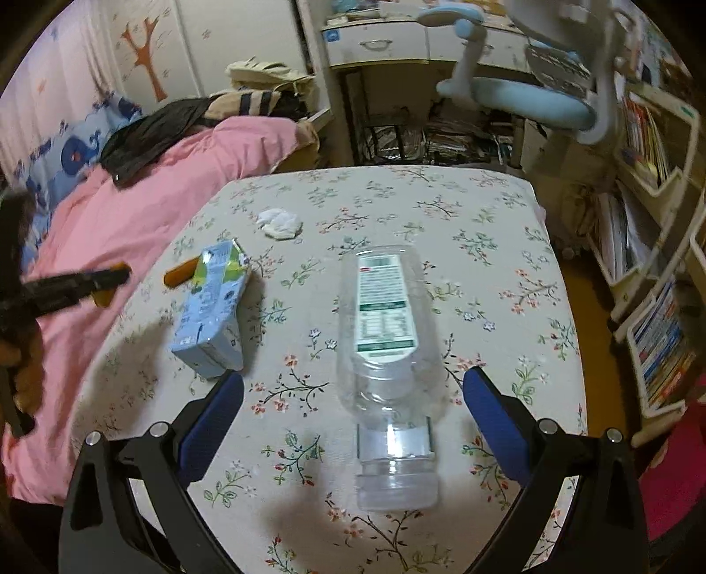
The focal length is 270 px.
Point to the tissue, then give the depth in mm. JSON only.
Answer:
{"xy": [279, 221], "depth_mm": 303}

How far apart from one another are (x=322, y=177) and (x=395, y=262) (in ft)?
0.930

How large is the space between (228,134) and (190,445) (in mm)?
728

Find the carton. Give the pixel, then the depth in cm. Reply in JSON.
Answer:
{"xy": [214, 304], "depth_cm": 20.3}

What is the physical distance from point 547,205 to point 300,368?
0.941 metres

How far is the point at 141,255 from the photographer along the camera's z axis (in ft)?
1.071

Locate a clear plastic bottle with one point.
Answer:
[386,335]

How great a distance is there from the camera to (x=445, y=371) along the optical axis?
175mm

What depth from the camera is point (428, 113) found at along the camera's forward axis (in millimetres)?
1271

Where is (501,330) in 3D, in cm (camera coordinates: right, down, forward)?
(11.5, 2.6, 18.5)

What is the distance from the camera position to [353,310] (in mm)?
153

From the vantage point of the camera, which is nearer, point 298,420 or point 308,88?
point 298,420

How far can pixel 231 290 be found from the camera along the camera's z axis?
8.28 inches

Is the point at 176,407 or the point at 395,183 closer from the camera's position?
the point at 176,407

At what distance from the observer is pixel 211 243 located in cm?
32.9

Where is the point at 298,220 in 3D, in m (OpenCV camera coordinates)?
(-0.063, -0.089, 0.306)

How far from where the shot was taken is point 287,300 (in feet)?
0.796

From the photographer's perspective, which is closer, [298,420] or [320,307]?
[298,420]

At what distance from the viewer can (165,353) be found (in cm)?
22.1

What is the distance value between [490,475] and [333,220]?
0.295m
